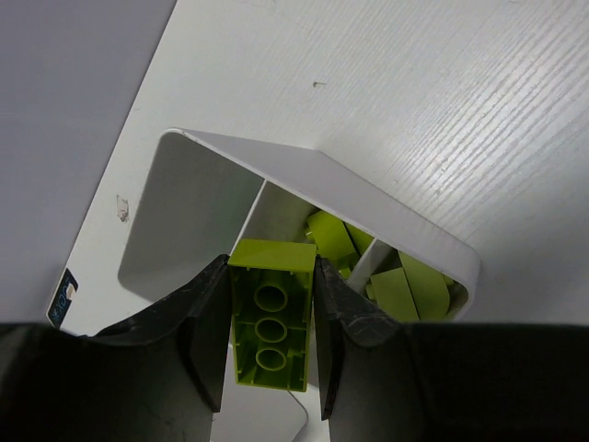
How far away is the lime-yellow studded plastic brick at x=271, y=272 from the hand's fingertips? 14 millimetres
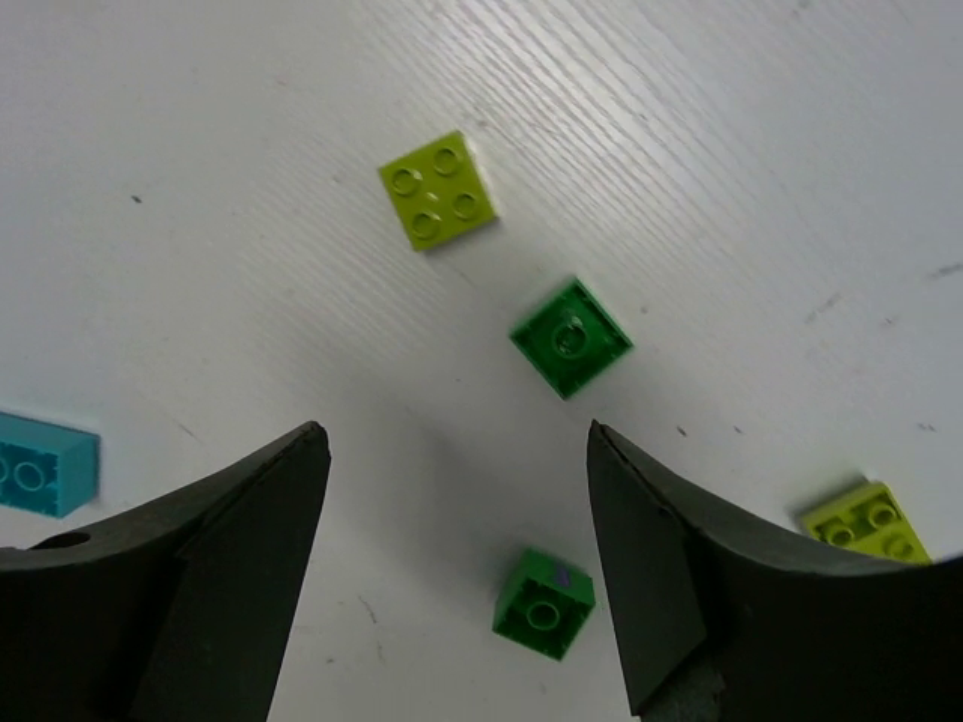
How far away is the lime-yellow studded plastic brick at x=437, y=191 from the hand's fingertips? 94 millimetres
